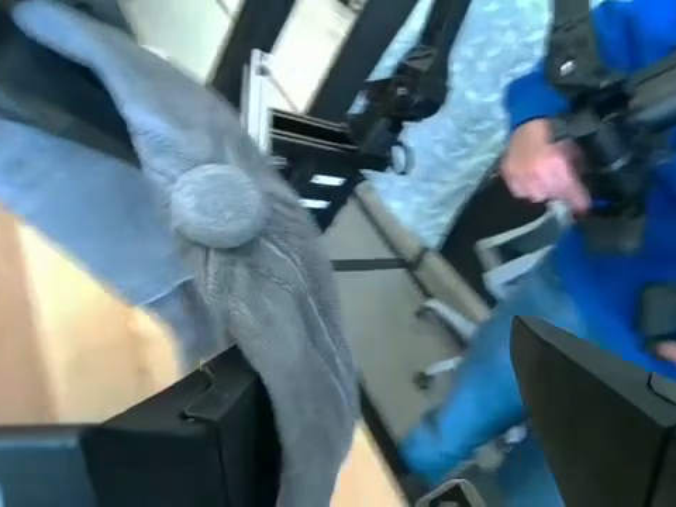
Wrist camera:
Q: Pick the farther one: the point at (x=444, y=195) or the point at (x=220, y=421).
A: point at (x=444, y=195)
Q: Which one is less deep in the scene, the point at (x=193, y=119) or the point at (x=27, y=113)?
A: point at (x=193, y=119)
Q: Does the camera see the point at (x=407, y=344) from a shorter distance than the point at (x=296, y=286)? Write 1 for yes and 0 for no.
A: 0
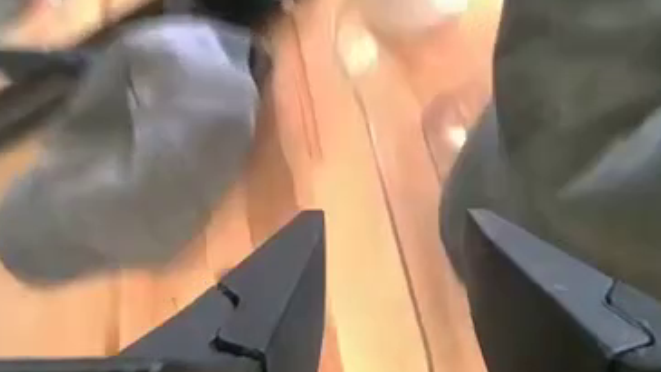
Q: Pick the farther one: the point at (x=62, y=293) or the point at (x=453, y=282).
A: point at (x=62, y=293)
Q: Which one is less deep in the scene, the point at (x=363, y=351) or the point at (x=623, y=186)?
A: point at (x=623, y=186)
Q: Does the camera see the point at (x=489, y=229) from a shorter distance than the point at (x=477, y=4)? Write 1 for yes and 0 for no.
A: 1
